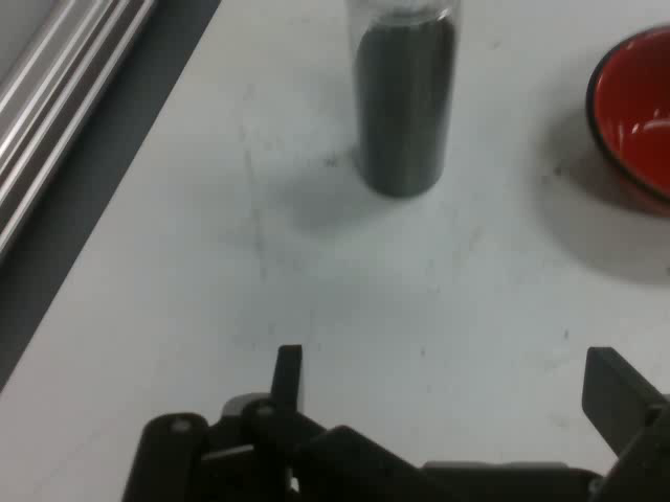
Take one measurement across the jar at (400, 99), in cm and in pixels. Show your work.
Actual span ≈ 5.9 cm
Opposite edges: (355, 99), (450, 99)
Apparent span = 450 - 355 = 95 px
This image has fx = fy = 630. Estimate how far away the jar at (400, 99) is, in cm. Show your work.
Depth = focal length * actual span / apparent span = 630 * 5.9 / 95 = 39.1 cm
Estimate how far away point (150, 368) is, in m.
0.419
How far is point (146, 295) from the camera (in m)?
0.443
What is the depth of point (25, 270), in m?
0.511
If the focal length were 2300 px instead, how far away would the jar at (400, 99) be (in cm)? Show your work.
Depth = focal length * actual span / apparent span = 2300 * 5.9 / 95 = 142.8 cm
